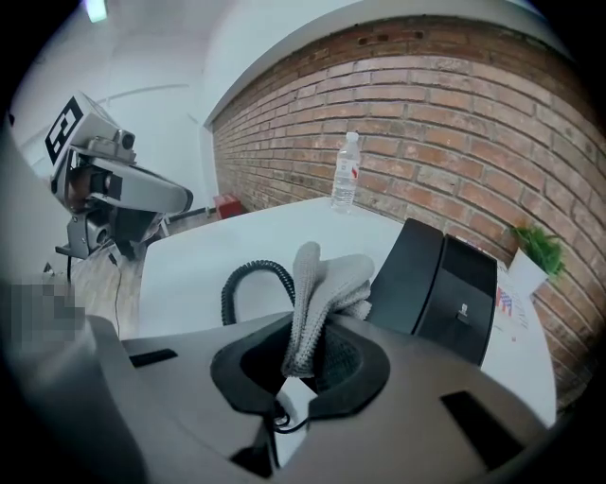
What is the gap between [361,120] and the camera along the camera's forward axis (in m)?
0.37

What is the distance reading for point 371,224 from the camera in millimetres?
378

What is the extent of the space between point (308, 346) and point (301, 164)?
28.03 inches

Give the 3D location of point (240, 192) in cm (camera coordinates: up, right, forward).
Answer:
(50.1, -64.1, 135.6)

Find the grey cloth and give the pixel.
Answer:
(321, 285)

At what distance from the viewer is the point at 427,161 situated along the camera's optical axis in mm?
288

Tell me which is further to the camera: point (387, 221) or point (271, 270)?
point (387, 221)

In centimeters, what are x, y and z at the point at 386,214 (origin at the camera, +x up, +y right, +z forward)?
(9.0, 27.6, 43.1)

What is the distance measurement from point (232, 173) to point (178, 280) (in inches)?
62.31

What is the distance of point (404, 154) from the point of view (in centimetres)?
32.6

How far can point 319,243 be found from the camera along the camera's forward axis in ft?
0.93

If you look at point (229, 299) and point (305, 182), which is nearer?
point (229, 299)

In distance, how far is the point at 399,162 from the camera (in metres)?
0.35

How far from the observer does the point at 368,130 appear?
0.37m

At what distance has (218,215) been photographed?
4.026ft

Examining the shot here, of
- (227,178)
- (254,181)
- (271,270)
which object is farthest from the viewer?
(227,178)

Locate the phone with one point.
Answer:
(445,285)

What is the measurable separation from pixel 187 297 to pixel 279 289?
0.410 feet

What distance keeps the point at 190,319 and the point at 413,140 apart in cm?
60.0
